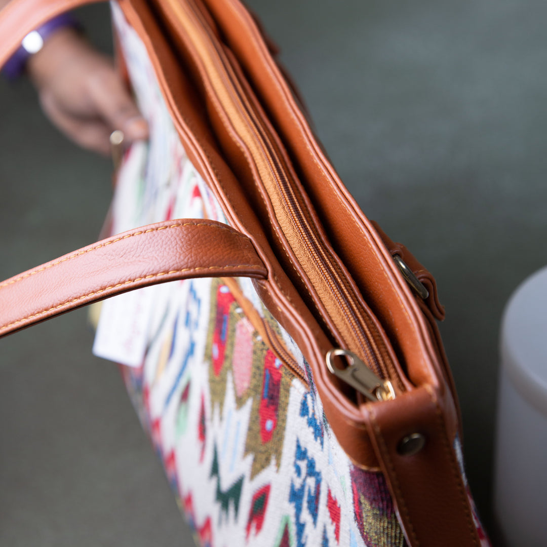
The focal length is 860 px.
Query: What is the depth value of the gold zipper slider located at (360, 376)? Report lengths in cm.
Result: ~40.4 centimeters
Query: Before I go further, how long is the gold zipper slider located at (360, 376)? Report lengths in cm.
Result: ~3.8 centimeters
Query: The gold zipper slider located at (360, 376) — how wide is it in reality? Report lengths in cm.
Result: ~1.2 centimeters
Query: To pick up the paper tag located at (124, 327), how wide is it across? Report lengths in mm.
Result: ~41 millimeters
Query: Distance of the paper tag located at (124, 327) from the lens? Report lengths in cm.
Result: ~70.7 centimeters
